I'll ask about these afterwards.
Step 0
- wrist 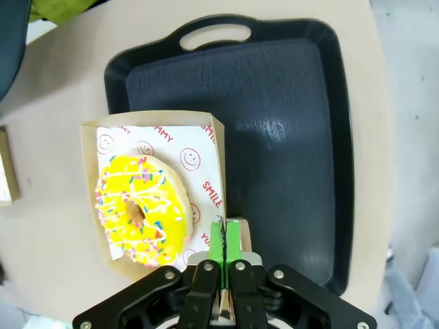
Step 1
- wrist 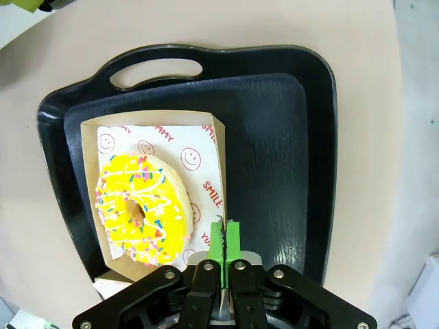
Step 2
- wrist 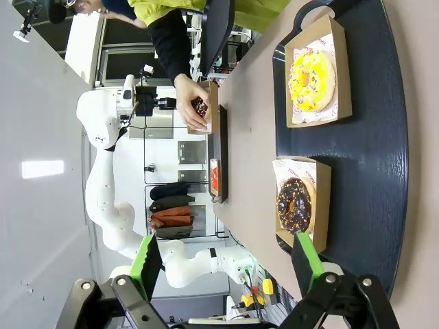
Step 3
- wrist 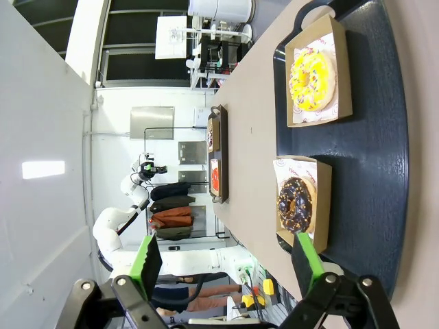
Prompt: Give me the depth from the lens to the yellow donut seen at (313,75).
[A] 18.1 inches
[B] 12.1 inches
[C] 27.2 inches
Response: [B]

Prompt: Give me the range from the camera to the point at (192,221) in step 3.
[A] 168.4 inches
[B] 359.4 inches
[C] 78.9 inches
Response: [A]

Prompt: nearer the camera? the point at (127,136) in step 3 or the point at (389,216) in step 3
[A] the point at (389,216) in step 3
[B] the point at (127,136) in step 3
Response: [A]

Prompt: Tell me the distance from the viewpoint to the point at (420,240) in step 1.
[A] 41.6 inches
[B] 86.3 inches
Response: [A]

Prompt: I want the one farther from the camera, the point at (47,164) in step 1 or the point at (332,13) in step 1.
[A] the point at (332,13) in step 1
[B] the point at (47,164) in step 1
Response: [B]

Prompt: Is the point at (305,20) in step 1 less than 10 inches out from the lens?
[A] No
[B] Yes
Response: [B]

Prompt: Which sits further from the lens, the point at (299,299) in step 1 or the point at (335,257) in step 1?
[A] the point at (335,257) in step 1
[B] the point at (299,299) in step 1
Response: [A]

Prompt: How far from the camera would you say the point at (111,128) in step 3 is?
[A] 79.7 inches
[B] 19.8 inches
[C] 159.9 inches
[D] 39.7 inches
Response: [C]

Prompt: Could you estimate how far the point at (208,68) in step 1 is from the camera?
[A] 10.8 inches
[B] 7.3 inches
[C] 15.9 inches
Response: [B]

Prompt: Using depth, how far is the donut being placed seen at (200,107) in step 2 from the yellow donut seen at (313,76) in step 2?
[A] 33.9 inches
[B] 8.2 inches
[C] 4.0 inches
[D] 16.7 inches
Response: [D]

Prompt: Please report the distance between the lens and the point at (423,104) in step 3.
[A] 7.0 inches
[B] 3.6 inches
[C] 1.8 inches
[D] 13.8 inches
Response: [A]

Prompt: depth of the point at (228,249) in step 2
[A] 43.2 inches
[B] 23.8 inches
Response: [A]

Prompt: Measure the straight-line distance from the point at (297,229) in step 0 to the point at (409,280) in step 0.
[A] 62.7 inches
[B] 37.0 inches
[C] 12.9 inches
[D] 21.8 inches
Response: [A]

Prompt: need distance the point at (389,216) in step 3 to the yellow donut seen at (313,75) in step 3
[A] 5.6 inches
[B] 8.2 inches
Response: [B]

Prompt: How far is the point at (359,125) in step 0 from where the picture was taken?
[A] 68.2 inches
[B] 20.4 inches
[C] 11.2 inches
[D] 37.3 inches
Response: [C]

